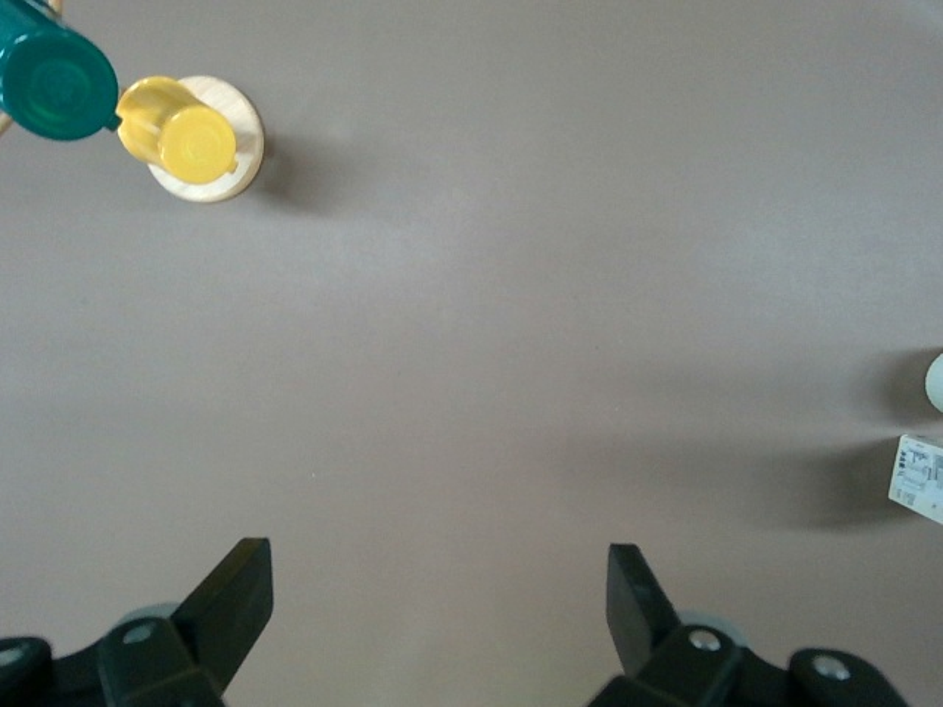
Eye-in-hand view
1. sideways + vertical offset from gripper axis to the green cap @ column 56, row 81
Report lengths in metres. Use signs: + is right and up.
(-0.242, 0.213)
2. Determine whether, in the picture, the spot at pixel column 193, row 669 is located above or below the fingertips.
below
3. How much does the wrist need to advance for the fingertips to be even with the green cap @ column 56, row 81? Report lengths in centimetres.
19.5
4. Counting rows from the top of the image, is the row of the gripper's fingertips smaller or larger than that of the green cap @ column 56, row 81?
larger
